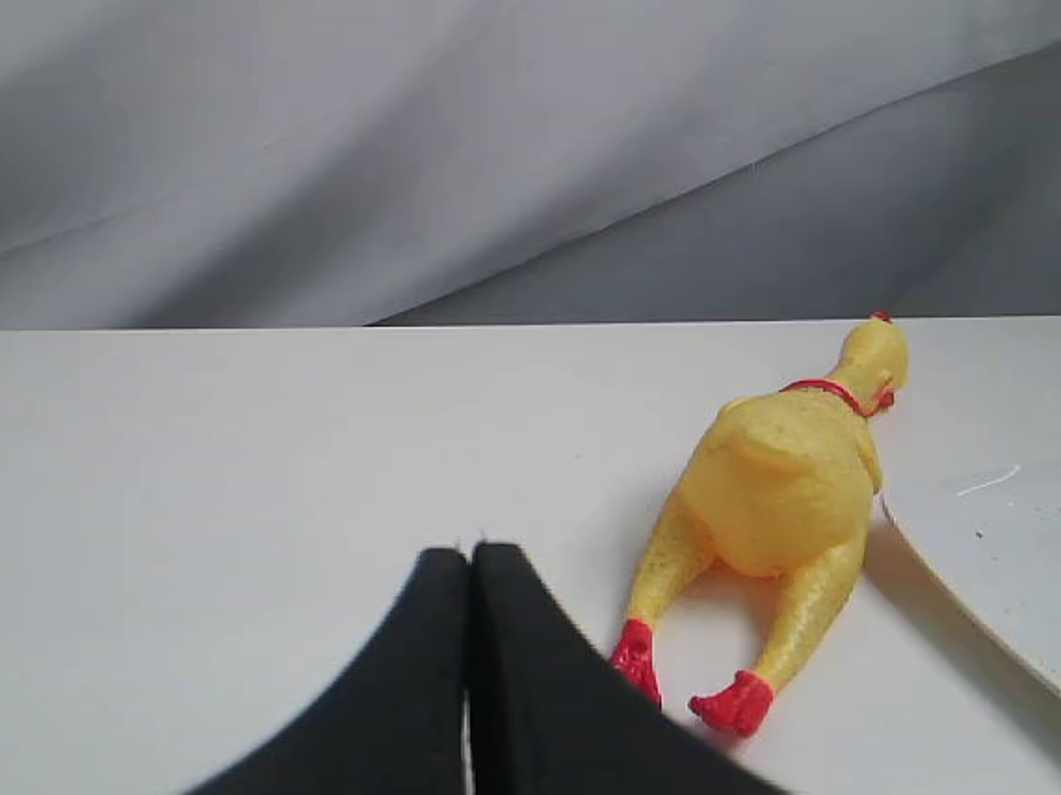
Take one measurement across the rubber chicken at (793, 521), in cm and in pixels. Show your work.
Real size: about 7.9 cm
Endpoints: (687, 463), (863, 559)
Apparent size = sqrt((863 - 687)^2 + (559 - 463)^2) = 200 px
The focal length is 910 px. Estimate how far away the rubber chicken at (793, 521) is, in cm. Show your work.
Depth = focal length * real size / apparent size = 910 * 7.9 / 200 = 35.9 cm
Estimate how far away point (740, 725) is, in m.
0.327
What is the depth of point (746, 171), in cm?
84.2
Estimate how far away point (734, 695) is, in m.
0.333
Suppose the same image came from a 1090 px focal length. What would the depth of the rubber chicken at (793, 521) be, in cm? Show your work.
Depth = focal length * real size / apparent size = 1090 * 7.9 / 200 = 43.1 cm
